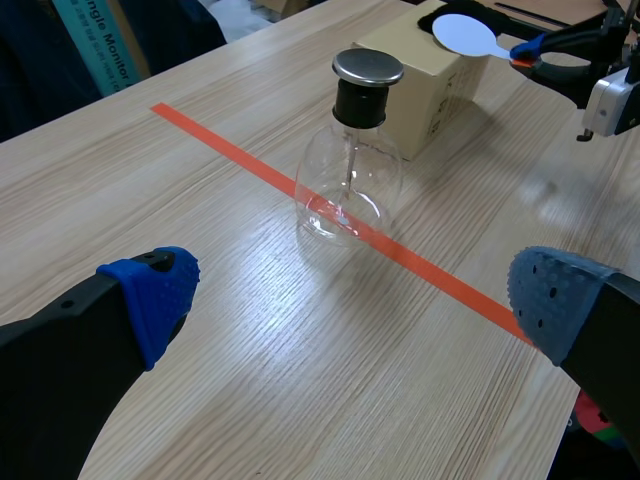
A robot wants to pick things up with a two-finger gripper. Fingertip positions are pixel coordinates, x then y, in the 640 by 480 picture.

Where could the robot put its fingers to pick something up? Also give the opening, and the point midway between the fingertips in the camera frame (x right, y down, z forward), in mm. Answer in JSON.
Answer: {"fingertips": [[314, 105], [410, 116]], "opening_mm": 69, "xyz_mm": [28, -99, 281]}

